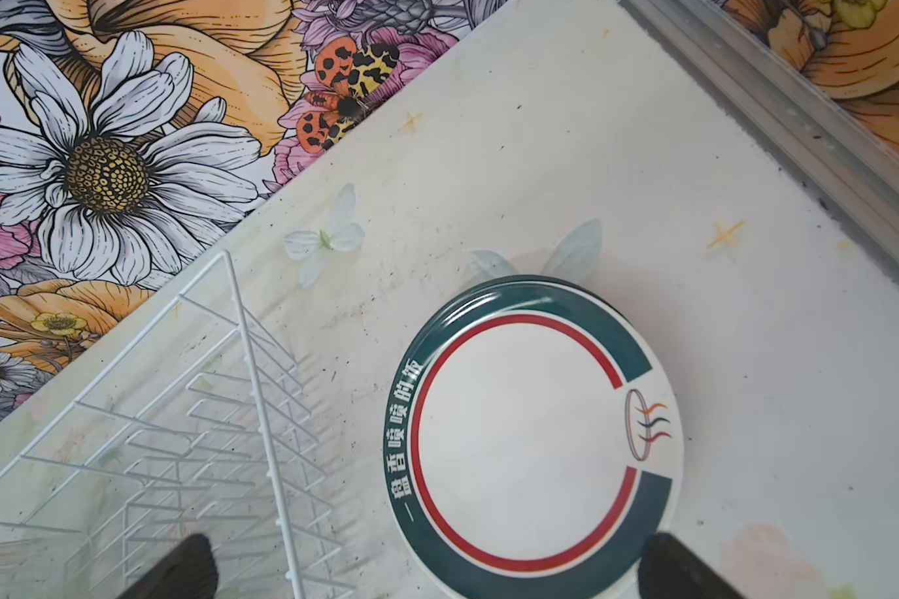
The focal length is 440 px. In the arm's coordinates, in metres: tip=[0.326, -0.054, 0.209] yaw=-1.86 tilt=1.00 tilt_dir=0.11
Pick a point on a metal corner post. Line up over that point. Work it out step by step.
Metal corner post: at (830, 116)
Spot straight below the gripper: (588, 533)
Error right in the picture: about 0.182 m
Error up in the picture: about 0.243 m
Picture right, in the arm's axes = (cos(yaw), sin(yaw)) = (cos(-1.86), sin(-1.86)) = (-0.285, -0.958)
Picture up, in the arm's axes = (-sin(yaw), cos(yaw)) = (0.958, -0.285)
Move = error right * picture right + error up * picture up = 0.182 * (-0.285, -0.958) + 0.243 * (0.958, -0.285) = (0.181, -0.244) m
Goal = tip + move = (0.326, -0.054) + (0.181, -0.244) = (0.507, -0.298) m
Distance to move = sqrt(0.181^2 + (-0.244)^2) = 0.304 m
Already lined up (within 0.02 m)? 0.304 >= 0.02, so no
